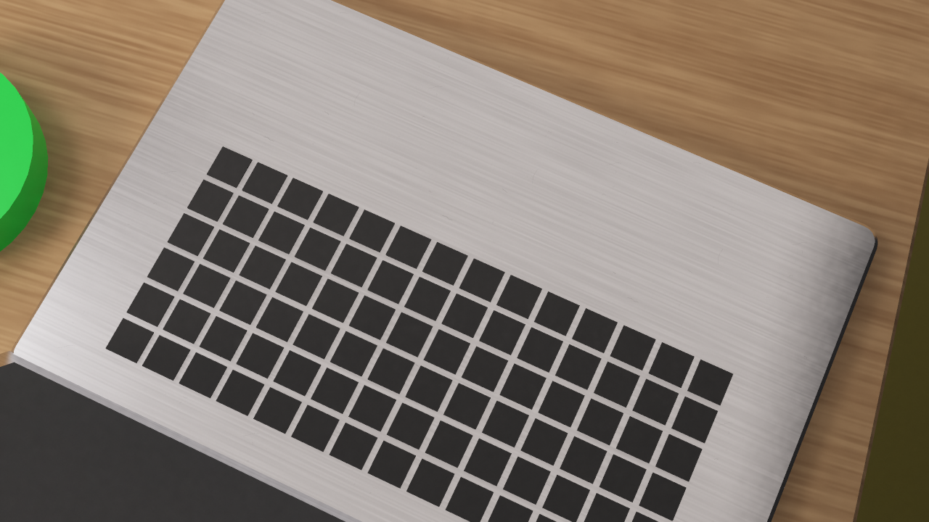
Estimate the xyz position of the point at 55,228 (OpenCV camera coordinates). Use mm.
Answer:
(-196, -15, 622)

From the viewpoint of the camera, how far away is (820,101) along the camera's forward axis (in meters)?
0.648

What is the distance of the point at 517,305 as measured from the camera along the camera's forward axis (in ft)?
1.962

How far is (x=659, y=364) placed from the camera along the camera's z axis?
590mm

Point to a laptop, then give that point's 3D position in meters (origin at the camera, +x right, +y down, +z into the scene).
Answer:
(417, 304), at (-0.022, 0.020, 0.598)

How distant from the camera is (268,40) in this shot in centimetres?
64.2

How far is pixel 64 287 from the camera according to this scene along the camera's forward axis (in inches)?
23.61

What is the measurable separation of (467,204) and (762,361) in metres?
0.155

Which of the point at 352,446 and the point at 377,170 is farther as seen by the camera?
the point at 377,170

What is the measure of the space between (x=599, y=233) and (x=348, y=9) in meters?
0.170

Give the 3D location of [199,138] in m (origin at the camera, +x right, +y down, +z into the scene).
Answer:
(-0.128, -0.059, 0.625)

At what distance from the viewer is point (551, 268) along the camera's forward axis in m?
0.605

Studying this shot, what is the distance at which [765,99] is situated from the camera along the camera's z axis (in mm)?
648

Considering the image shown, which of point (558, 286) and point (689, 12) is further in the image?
point (689, 12)

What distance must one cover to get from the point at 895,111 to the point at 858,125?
21mm

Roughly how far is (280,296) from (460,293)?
83 mm

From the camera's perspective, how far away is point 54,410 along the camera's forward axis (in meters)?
0.546

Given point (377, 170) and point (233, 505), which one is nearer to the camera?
point (233, 505)
